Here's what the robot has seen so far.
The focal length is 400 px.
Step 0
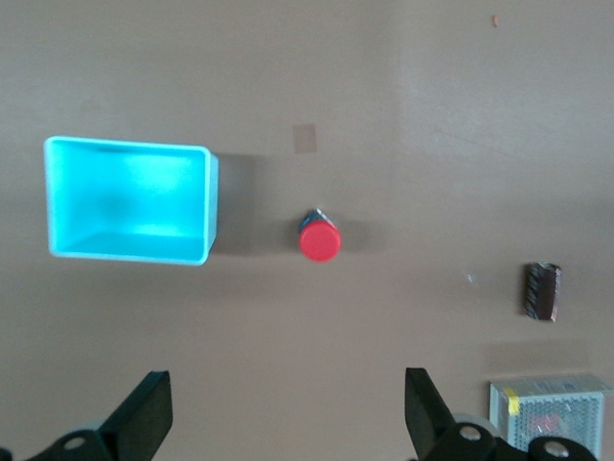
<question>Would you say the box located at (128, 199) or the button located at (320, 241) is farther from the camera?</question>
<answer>The box</answer>
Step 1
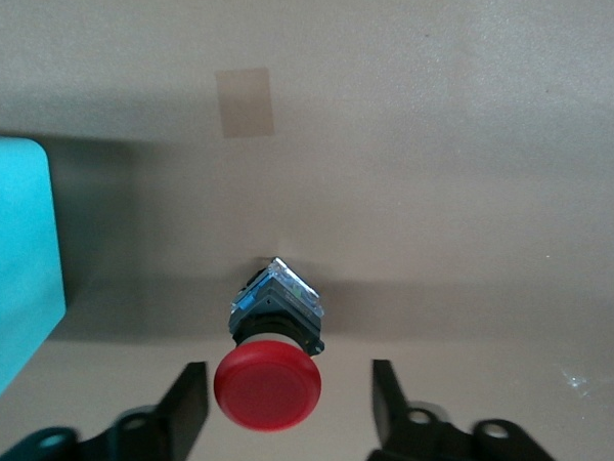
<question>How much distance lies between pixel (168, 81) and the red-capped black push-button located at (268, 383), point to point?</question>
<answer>About 13.6 cm</answer>
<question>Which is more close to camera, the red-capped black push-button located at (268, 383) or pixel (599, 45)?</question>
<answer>The red-capped black push-button located at (268, 383)</answer>
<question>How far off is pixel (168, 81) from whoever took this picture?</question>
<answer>About 17.9 cm</answer>
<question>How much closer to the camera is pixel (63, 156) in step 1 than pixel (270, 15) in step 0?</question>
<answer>21.0 cm</answer>
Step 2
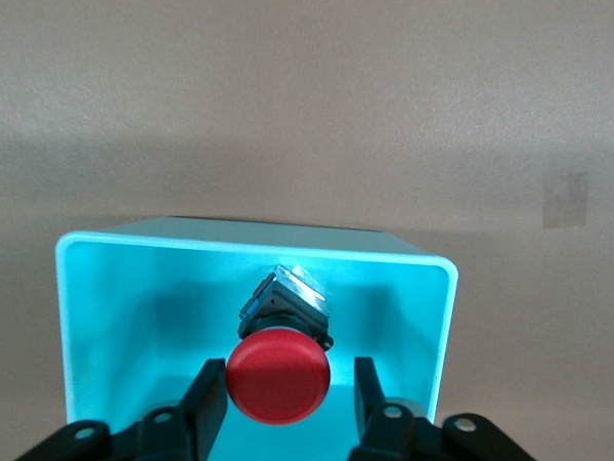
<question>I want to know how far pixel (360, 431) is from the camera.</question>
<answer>About 12.9 cm</answer>
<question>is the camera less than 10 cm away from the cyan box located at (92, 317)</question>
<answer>Nope</answer>
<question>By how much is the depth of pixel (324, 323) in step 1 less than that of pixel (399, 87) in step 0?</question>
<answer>19.3 cm</answer>
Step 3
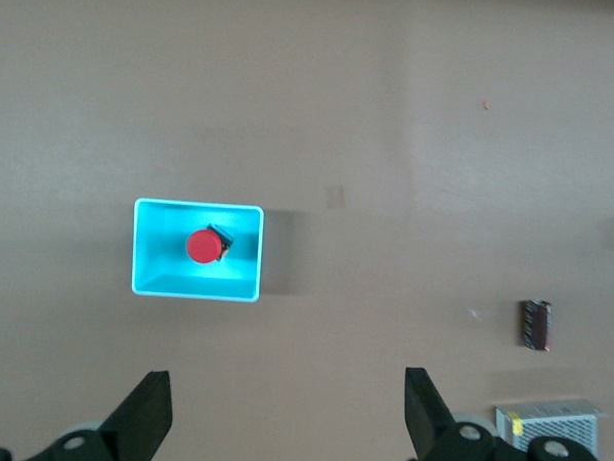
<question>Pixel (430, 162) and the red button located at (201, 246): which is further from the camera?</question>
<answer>Pixel (430, 162)</answer>
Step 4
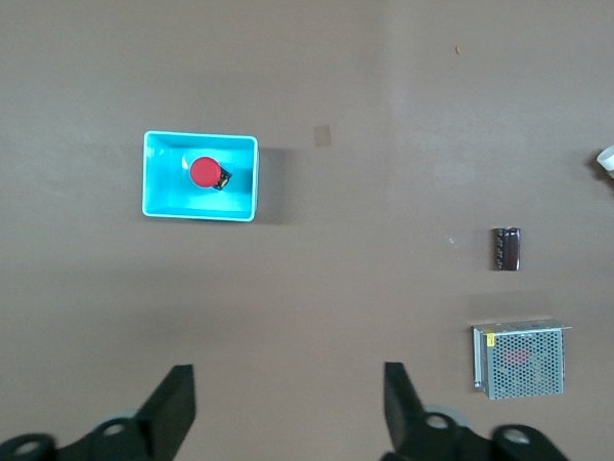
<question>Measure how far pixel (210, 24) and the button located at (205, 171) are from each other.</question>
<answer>About 22.8 cm</answer>
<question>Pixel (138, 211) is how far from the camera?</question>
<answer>About 58.5 cm</answer>
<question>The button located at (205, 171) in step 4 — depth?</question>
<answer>About 50.1 cm</answer>
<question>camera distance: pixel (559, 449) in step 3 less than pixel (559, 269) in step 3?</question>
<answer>Yep</answer>
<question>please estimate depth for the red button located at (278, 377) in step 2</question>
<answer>About 14.3 cm</answer>
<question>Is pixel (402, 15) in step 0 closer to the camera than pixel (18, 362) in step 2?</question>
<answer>Nope</answer>
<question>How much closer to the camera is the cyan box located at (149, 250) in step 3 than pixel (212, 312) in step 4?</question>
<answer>11.6 cm</answer>
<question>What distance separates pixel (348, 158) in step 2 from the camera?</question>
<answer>About 20.4 cm</answer>
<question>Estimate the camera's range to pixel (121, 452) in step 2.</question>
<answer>About 10.7 cm</answer>
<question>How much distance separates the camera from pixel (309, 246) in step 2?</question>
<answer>About 15.0 cm</answer>
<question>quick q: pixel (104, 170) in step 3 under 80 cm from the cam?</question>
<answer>Yep</answer>
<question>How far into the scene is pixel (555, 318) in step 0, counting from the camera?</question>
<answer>About 46.3 cm</answer>
